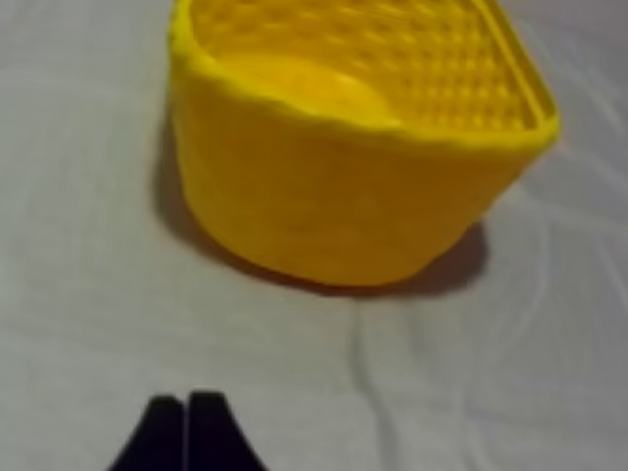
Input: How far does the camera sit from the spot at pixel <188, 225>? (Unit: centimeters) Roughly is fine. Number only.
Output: 36
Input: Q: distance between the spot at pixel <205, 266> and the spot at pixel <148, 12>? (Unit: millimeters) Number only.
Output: 231
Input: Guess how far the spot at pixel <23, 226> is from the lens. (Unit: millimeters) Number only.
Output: 326
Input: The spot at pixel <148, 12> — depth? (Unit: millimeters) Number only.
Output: 487
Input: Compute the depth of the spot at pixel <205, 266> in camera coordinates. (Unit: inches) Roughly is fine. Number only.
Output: 14
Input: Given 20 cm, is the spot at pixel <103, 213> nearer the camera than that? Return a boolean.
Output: False
